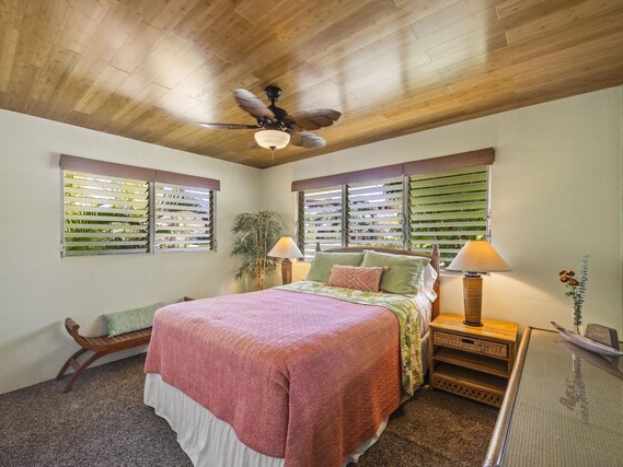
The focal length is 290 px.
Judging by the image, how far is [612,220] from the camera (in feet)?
7.34

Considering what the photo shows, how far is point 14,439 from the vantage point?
206 centimetres

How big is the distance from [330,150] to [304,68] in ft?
6.63

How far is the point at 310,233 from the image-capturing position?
4404 mm

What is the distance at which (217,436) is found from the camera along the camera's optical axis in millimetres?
1656

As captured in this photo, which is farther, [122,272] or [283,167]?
[283,167]

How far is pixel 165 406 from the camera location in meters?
2.17

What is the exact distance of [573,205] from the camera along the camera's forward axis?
2.39m

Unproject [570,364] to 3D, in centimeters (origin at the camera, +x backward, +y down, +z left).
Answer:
(-147, 67, -133)

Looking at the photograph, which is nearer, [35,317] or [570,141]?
[570,141]

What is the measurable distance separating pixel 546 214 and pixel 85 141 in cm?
457

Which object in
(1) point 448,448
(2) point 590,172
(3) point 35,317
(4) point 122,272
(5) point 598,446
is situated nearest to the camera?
(5) point 598,446

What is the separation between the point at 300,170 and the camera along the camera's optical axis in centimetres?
449

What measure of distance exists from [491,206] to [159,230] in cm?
379

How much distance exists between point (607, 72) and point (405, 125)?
4.99 ft

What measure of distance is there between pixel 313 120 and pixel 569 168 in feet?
7.14

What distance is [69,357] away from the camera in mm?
3056

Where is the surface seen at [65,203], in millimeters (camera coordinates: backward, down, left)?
(-3089, -304, 2533)

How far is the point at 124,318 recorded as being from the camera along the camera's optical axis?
3.23 metres

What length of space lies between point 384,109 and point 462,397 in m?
2.57

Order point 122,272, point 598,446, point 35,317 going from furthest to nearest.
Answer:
1. point 122,272
2. point 35,317
3. point 598,446

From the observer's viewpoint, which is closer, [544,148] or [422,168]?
[544,148]

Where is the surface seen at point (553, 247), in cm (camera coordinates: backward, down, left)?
(-247, 12, -208)
